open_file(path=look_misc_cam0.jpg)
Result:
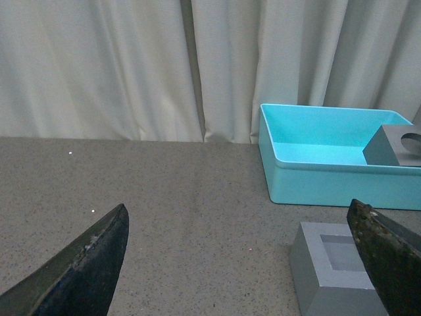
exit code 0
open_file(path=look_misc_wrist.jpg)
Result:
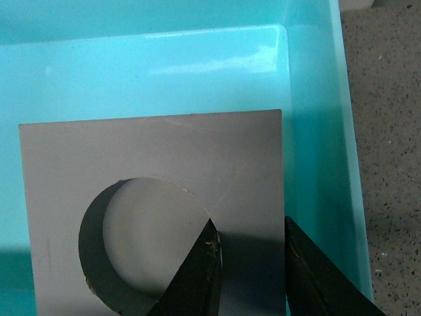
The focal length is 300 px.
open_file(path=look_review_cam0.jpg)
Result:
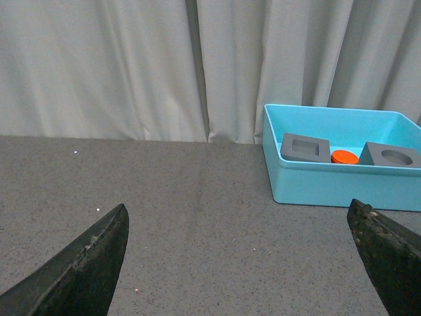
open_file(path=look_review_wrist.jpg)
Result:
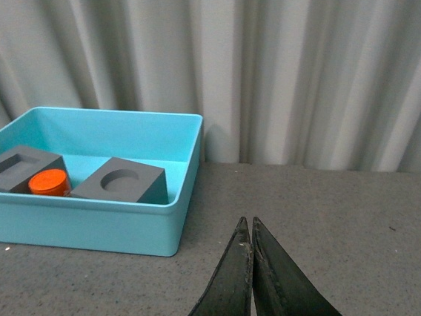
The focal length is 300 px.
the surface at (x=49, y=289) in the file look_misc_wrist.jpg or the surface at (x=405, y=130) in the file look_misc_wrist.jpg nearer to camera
The surface at (x=49, y=289) in the file look_misc_wrist.jpg
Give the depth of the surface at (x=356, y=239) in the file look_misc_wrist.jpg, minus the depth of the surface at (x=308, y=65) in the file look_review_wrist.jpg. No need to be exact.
-382 millimeters
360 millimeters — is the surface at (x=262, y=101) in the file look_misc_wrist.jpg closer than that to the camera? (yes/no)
Yes
